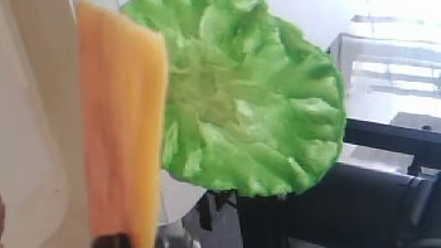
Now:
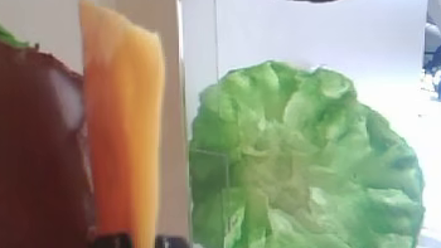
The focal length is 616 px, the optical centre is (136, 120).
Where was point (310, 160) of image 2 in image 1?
[231, 74]
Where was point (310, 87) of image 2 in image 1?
[221, 1]
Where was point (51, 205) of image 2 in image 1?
out of view
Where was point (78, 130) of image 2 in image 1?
out of view
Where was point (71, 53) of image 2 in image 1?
out of view
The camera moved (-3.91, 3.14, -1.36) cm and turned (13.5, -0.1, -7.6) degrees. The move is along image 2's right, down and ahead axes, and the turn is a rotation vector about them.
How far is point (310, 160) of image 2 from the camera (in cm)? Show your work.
Same point in image 1: (231, 74)
Lens distortion: small
With the camera's turn undone = (231, 74) rotated by (-13.5, 0.1, 7.6) degrees = (229, 233)
Shift in x = 229 − 310 = -81 px
Pixels from centre = 229 − 136 = 93 px
Depth = (focal length × move right − pixels from centre × move ahead) / shift = (616 × (-3.91) − 93 × (-1.36)) / (-81) = (-2408.56 − (-126.48)) / (-81) = -2282.08 / (-81) = 28.2 cm
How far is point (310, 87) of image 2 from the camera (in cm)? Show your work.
Same point in image 1: (221, 1)
Lens distortion: small
With the camera's turn undone = (221, 1) rotated by (-13.5, 0.1, 7.6) degrees = (226, 159)
Shift in x = 226 − 310 = -84 px
Pixels from centre = 226 − 136 = 90 px
Depth = (focal length × move right − pixels from centre × move ahead) / shift = (616 × (-3.91) − 90 × (-1.36)) / (-84) = (-2408.56 − (-122.4)) / (-84) = -2286.16 / (-84) = 27.2 cm
